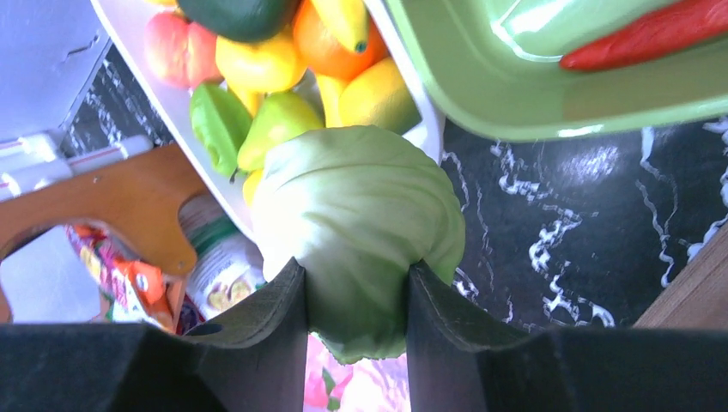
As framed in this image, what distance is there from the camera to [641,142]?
25.1 centimetres

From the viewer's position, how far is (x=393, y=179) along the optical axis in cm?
12.4

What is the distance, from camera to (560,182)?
29.1cm

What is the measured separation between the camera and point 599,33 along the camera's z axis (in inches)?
9.14

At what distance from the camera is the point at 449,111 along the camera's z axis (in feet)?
0.75

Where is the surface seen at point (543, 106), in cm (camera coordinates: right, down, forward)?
(10.8, -6.2, 22.2)

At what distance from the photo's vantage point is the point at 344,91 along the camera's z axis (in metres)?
0.28

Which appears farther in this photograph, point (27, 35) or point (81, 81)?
point (81, 81)

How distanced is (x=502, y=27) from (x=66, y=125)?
33.56 inches

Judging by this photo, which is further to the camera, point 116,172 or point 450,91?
point 116,172

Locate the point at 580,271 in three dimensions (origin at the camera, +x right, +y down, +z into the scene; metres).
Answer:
(0.184, 0.053, 0.315)

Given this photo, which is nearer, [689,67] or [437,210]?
[437,210]

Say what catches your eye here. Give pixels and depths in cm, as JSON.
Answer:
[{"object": "pale green round toy cabbage", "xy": [357, 192], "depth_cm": 12.1}, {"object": "green tray", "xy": [515, 93], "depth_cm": 24.4}]

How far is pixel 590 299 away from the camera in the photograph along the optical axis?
1.055 ft

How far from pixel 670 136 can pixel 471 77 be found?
13.6 cm

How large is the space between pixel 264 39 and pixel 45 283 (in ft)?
2.67

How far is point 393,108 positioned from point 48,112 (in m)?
0.78

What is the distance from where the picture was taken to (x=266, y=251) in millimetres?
131
